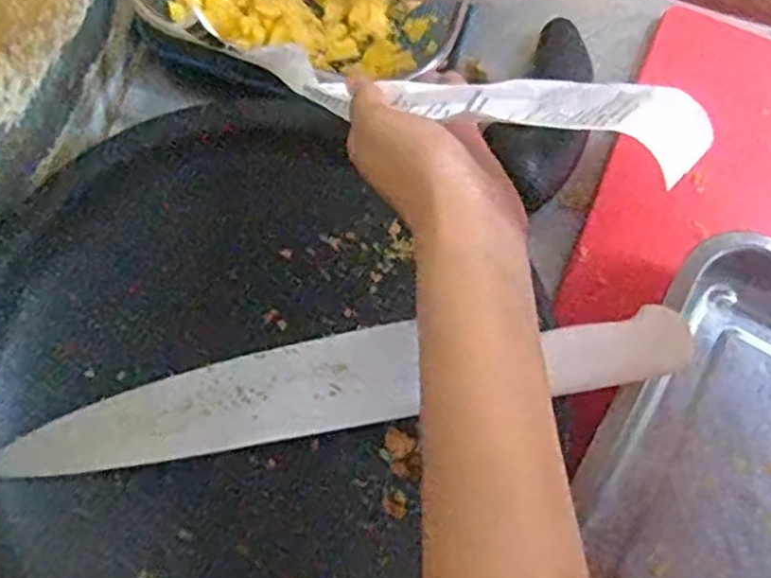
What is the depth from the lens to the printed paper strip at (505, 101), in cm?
36.3
